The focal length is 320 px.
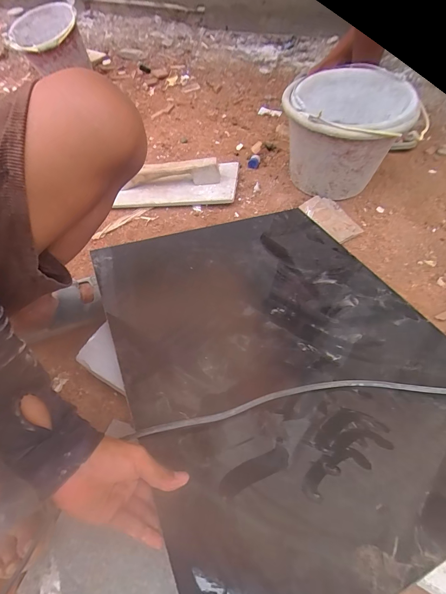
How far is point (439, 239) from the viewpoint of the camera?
716 mm

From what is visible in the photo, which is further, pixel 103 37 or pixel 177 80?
pixel 103 37

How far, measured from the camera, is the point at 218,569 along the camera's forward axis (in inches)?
11.20

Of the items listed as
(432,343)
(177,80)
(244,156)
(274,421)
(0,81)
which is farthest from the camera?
(0,81)

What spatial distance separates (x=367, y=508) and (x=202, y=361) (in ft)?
0.806

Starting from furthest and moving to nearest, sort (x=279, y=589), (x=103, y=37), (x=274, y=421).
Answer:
(x=103, y=37) > (x=274, y=421) > (x=279, y=589)

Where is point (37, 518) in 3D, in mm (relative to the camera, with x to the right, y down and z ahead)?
(-244, 292, 416)

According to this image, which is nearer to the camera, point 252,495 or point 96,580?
point 252,495

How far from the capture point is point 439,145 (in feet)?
2.860

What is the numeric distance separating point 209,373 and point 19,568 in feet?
1.067

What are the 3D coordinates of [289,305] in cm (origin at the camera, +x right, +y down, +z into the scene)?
(11.0, 1.4, 52.3)

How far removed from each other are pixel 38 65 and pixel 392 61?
1.349 m

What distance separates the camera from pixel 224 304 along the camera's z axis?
51.5 centimetres

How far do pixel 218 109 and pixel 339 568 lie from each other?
1277 mm

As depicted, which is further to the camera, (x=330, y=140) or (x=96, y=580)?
(x=330, y=140)

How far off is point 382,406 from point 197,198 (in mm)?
611

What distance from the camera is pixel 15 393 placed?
0.282 m

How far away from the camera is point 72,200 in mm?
312

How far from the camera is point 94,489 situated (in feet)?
0.975

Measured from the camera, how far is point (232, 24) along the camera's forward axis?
1520 millimetres

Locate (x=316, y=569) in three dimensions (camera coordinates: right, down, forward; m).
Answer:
(0.085, 0.247, 0.285)

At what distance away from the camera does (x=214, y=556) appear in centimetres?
29.1

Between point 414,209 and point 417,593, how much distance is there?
732 millimetres
